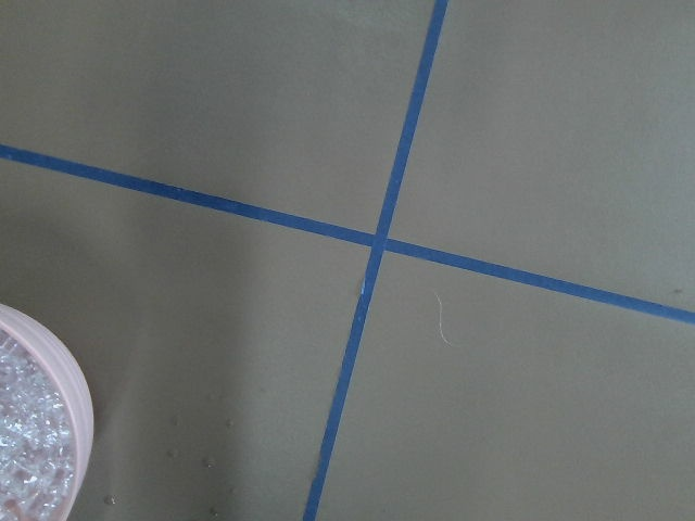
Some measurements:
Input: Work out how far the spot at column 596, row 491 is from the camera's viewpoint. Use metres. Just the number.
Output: 0.437
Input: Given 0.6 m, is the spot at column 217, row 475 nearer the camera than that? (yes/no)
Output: yes
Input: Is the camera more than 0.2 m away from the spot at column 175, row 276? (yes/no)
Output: yes
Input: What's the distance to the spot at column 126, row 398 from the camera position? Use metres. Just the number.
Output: 0.399
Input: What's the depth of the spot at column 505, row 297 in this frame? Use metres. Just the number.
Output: 0.416
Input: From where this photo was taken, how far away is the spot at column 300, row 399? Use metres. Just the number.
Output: 0.411
